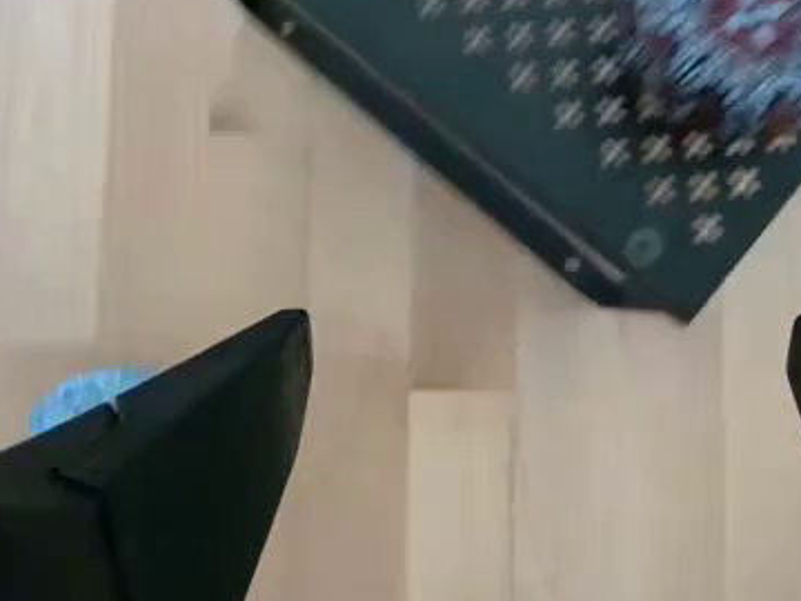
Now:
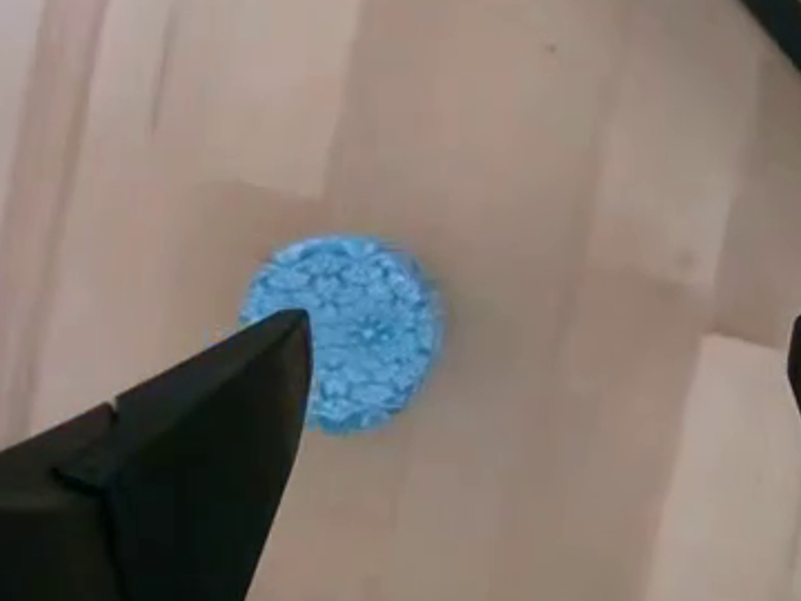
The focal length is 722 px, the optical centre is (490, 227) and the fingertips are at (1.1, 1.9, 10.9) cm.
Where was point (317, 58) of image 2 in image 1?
[75, 232]
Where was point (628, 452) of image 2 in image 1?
[369, 499]
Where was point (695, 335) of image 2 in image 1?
[403, 393]
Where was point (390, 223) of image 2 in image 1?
[152, 349]
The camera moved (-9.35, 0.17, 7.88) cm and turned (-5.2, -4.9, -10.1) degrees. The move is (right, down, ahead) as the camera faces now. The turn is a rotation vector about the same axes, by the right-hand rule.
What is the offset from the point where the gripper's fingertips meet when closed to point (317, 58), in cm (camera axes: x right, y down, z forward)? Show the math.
Match in image 1: (75, 232)
Lens distortion: small
With the camera's turn undone = (75, 232) rotated by (5.2, 4.9, 10.1) degrees = (161, 103)
Shift in x = 161 − 317 = -156 px
Pixels from centre = 161 − 490 = -329 px
Depth = (focal length × move right − pixels from centre × move ahead) / shift = (722 × (-9.35) − (-329) × 7.88) / (-156) = (-6750.7 − (-2592.52)) / (-156) = -4158.18 / (-156) = 26.7 cm
Right of the camera = (x − centre x) × depth / focal length = (317 − 490) × 26.7 / 722 = -6.4 cm
Down from the camera = (y − centre y) × depth / focal length = (58 − 227) × 26.7 / 722 = -6.2 cm
Offset = (right, down, depth) − fingertips = (-6.4, -6.2, 26.7) − (1.1, 1.9, 10.9) = (-7.5, -8.1, 15.8) cm
If I closed now, would that point be between the fingertips? no
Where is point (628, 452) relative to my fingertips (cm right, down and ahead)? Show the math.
Match in image 1: (369, 499)
Lens distortion: small
With the camera's turn undone = (369, 499) rotated by (5.2, 4.9, 10.1) degrees = (396, 405)
Shift in x = 396 − 628 = -232 px
Pixels from centre = 396 − 490 = -94 px
Depth = (focal length × move right − pixels from centre × move ahead) / shift = (722 × (-9.35) − (-94) × 7.88) / (-232) = (-6750.7 − (-740.72)) / (-232) = -6009.98 / (-232) = 25.9 cm
Right of the camera = (x − centre x) × depth / focal length = (628 − 490) × 25.9 / 722 = 5.0 cm
Down from the camera = (y − centre y) × depth / focal length = (452 − 227) × 25.9 / 722 = 8.1 cm
Offset = (right, down, depth) − fingertips = (5.0, 8.1, 25.9) − (1.1, 1.9, 10.9) = (3.9, 6.2, 15.0) cm
If I closed now, would that point be between the fingertips? no
